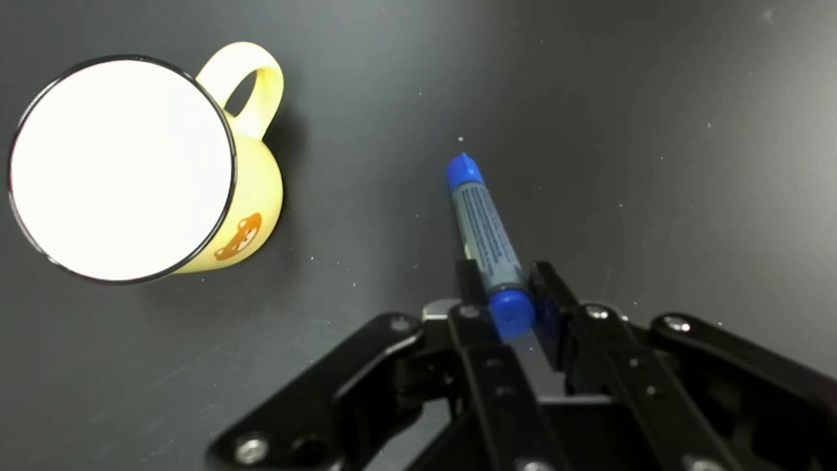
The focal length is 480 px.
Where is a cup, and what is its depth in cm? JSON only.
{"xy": [146, 177], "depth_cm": 19.5}
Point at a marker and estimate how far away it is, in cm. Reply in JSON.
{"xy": [486, 243], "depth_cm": 18.4}
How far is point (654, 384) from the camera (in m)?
0.092
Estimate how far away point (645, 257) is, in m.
0.275
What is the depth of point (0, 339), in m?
0.277
